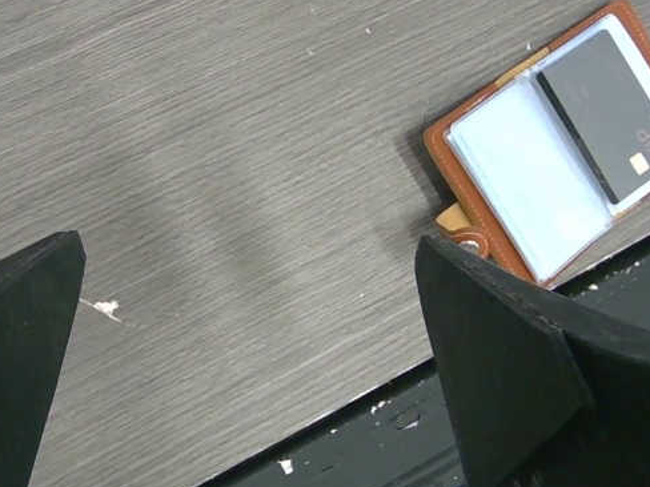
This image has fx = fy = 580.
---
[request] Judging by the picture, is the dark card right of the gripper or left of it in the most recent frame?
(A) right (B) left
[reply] A
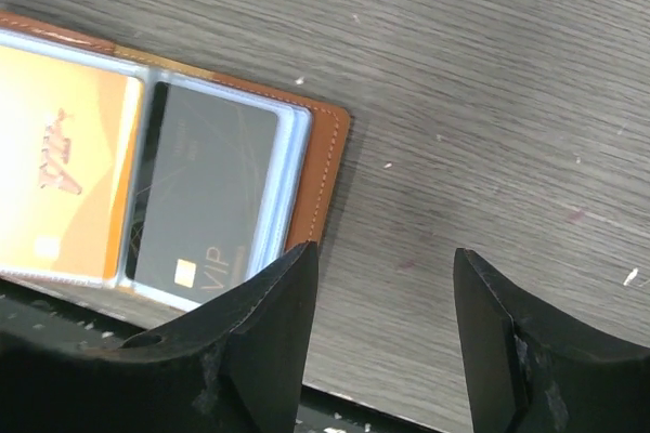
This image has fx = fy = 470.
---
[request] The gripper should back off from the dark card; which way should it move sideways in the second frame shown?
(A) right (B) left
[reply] A
